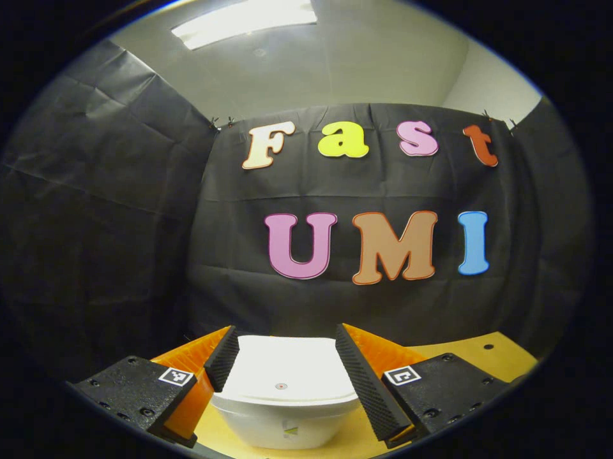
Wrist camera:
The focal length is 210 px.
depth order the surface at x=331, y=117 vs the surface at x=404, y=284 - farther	The surface at x=331, y=117.
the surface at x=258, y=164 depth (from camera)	901 mm.
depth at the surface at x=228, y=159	964 mm.
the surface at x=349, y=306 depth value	714 mm.
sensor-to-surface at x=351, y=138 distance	822 mm.
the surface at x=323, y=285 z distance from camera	742 mm.
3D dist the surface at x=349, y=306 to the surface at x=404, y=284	231 mm.
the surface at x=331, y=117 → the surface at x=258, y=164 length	473 mm.
